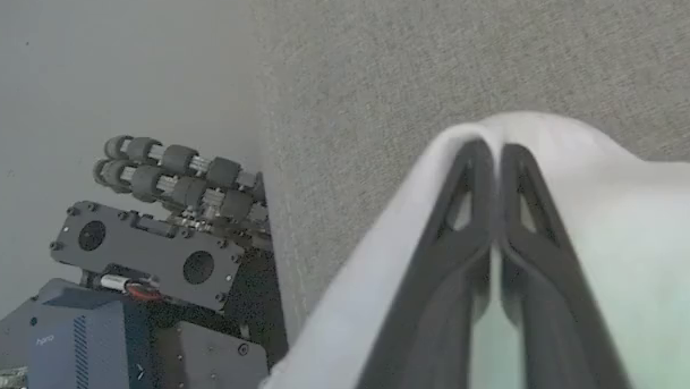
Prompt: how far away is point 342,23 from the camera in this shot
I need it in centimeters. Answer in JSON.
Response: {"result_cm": 23.1}

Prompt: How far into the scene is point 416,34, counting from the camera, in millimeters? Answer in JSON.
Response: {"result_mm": 210}

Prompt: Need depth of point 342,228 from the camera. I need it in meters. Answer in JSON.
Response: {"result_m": 0.206}

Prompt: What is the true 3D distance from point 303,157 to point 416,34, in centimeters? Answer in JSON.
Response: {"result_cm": 6.5}

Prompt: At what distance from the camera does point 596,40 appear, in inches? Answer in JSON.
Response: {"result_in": 6.9}

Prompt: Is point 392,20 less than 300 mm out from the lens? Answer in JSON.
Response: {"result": true}

